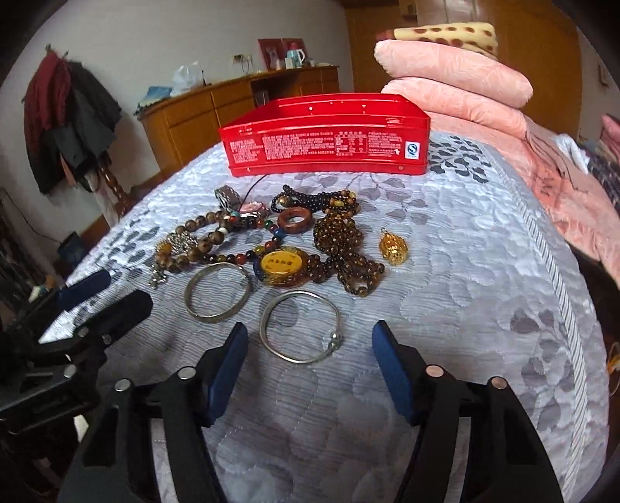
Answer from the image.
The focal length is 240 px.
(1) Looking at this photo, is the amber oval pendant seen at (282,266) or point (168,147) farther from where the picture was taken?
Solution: I'd go with point (168,147).
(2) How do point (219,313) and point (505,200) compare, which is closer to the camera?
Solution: Point (219,313) is nearer the lens.
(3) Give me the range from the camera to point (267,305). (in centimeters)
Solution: About 14.0 centimeters.
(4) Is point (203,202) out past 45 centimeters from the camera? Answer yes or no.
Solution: No.
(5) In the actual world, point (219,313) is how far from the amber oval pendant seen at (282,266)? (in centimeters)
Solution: Close to 5.0 centimeters.
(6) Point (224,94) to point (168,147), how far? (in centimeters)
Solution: I get 56.2 centimeters.
